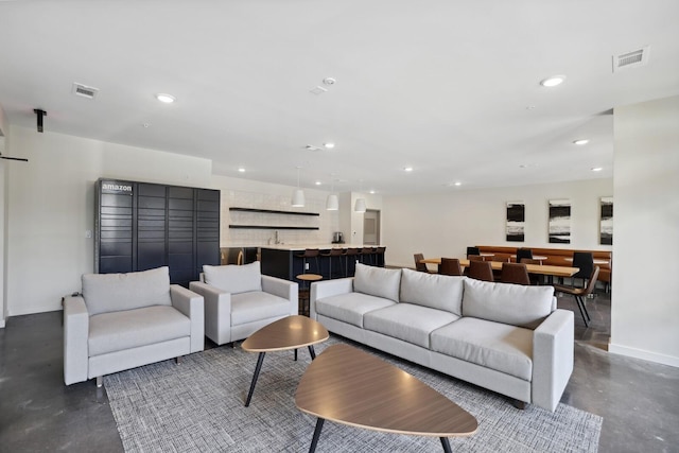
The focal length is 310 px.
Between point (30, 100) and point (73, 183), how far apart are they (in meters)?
1.71

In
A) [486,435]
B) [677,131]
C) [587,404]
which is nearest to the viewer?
[486,435]

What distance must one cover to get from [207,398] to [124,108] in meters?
3.24

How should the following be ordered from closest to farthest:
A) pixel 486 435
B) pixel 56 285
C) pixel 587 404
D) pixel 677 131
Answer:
pixel 486 435
pixel 587 404
pixel 677 131
pixel 56 285

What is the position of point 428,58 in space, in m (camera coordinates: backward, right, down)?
(-2.46, 0.71, -1.34)

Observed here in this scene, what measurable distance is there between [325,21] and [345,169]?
15.4ft

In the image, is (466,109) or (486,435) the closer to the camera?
(486,435)

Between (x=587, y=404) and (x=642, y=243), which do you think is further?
(x=642, y=243)

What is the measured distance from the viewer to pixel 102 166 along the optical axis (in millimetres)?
4891

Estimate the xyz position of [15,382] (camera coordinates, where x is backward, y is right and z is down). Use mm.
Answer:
(-2566, -2716, 1307)

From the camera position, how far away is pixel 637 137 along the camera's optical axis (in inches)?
129

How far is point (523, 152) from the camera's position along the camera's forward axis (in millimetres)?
5203

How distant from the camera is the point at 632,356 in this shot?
3.21 m

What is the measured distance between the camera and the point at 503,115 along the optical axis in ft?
11.8

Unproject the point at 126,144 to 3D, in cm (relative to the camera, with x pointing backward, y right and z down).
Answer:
(-501, -348, -134)

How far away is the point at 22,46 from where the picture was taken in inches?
91.4

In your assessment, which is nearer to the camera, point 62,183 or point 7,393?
point 7,393

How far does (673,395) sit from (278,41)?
4219mm

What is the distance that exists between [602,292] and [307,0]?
8.09 metres

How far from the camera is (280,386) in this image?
8.32ft

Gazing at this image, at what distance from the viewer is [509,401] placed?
237 cm

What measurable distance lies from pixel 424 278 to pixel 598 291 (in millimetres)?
5772

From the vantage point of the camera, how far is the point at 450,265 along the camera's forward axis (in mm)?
5230
